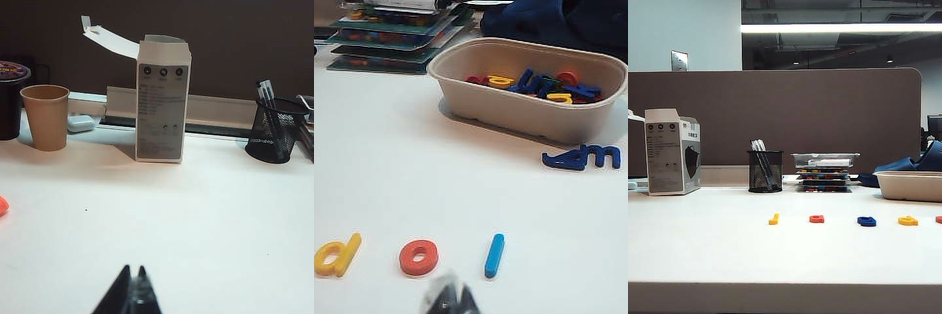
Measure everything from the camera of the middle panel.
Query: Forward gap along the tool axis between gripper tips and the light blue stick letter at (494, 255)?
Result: 13.4 cm
